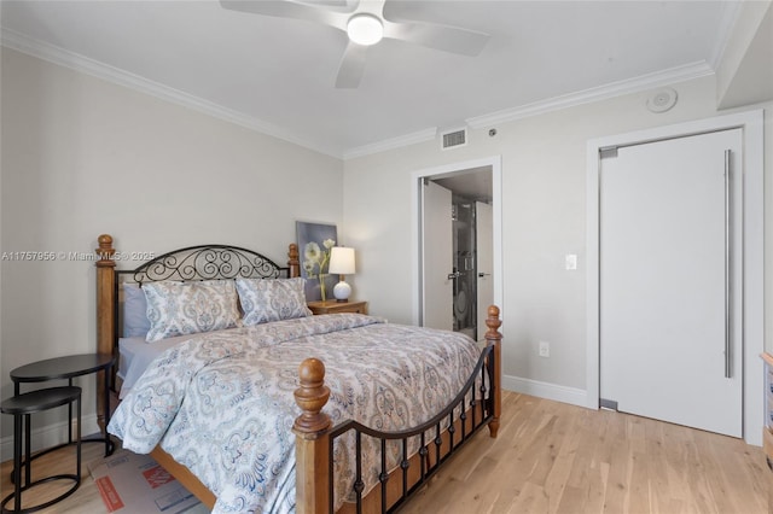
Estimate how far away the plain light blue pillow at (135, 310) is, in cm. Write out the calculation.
Endpoints: (135, 282), (135, 337)
Actual size ≈ 37.0 cm
Apparent size = 337 − 282 = 55 px
Focal length ≈ 350 px
Depth = focal length × actual size ÷ apparent size = 350 × 37.0 ÷ 55 = 235.5 cm
